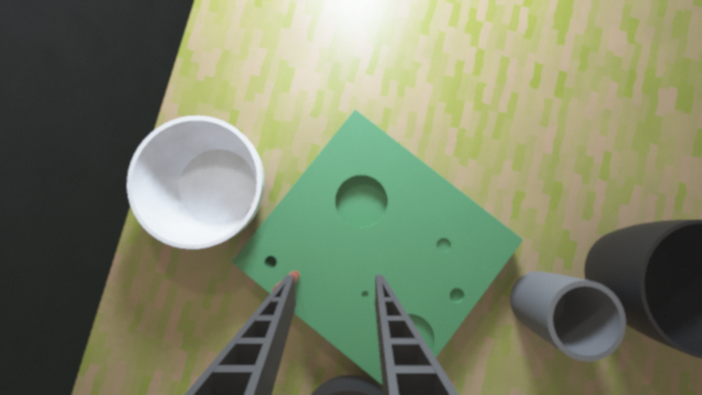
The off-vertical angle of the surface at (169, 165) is 25 degrees.
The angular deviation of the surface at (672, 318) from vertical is 13 degrees.
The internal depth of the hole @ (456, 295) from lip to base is 0.5 cm.
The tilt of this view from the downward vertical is 4 degrees.
